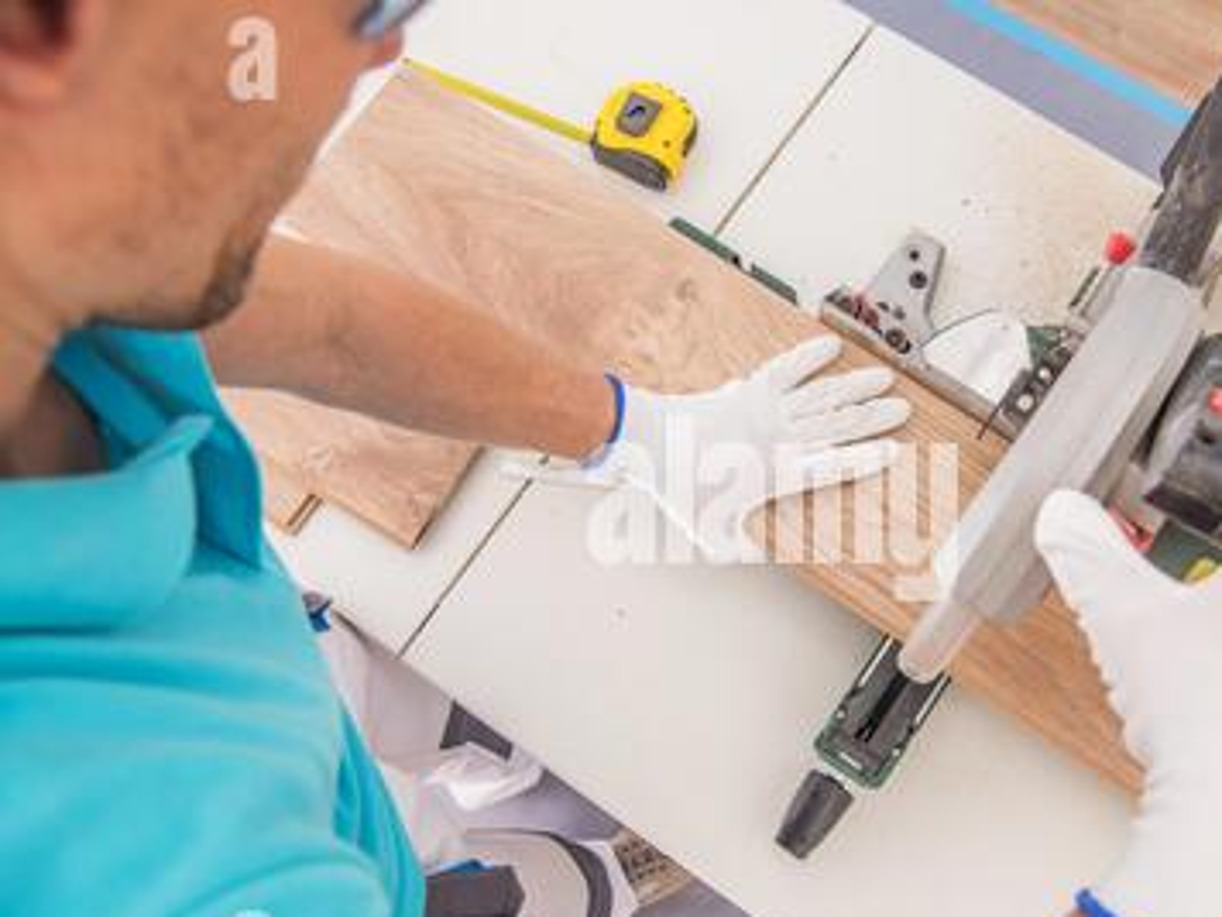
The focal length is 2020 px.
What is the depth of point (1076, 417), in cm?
91.2
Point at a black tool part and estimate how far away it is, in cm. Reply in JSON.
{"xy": [859, 746], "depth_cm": 106.9}
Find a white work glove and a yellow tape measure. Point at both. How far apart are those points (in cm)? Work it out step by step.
White work glove: at (750, 444), depth ≈ 108.3 cm
Yellow tape measure: at (619, 128), depth ≈ 118.3 cm
Difference across the image ≈ 20.6 cm
Depth difference = 118.3 − 108.3 = 10.0 cm
Total distance = √(difference across the image² + depth difference²) = √(20.6² + 10.0²) = 22.9 cm
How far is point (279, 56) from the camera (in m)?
0.756
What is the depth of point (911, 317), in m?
1.139
